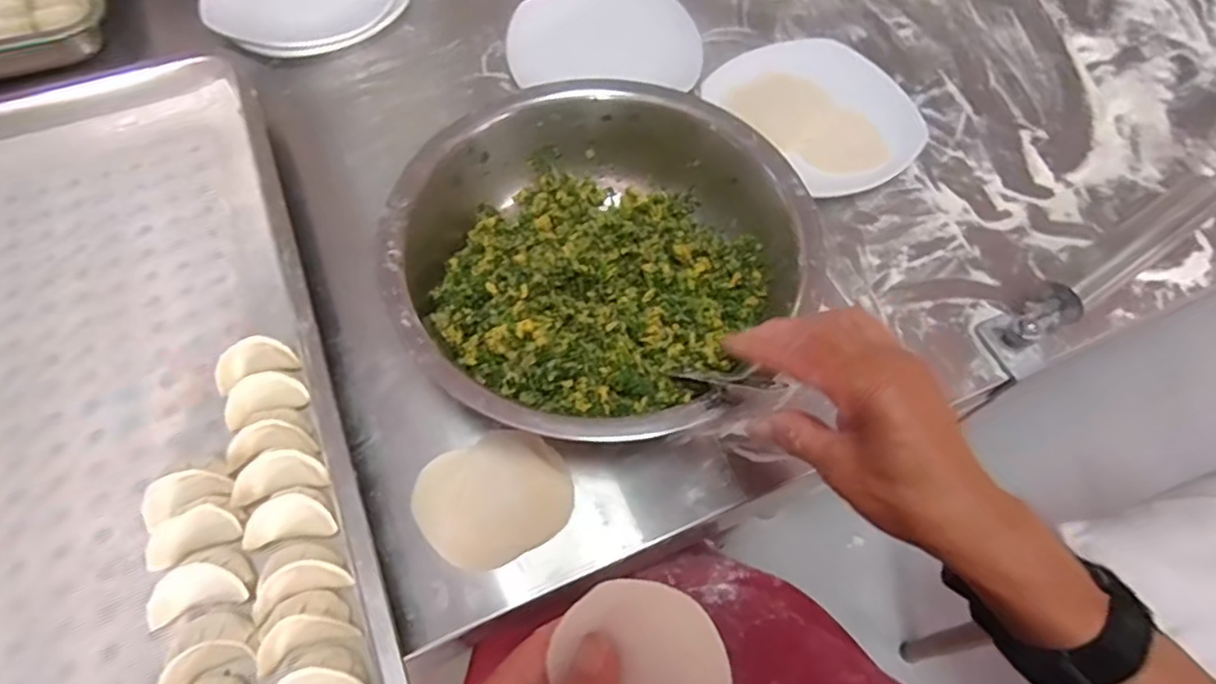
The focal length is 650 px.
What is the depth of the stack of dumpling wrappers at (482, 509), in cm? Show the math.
Endpoints: (423, 535), (563, 459)
Real size ≈ 10.3 cm
Apparent size = √((563 − 423)² + (535 − 459)²) = 159 px
Depth = focal length × real size ÷ apparent size = 650 × 10.3 ÷ 159 = 42.1 cm
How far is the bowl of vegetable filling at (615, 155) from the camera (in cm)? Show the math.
Endpoints: (380, 259), (825, 262)
Real size ≈ 31.8 cm
Apparent size = √((825 − 380)² + (262 − 259)²) = 445 px
Depth = focal length × real size ÷ apparent size = 650 × 31.8 ÷ 445 = 46.4 cm
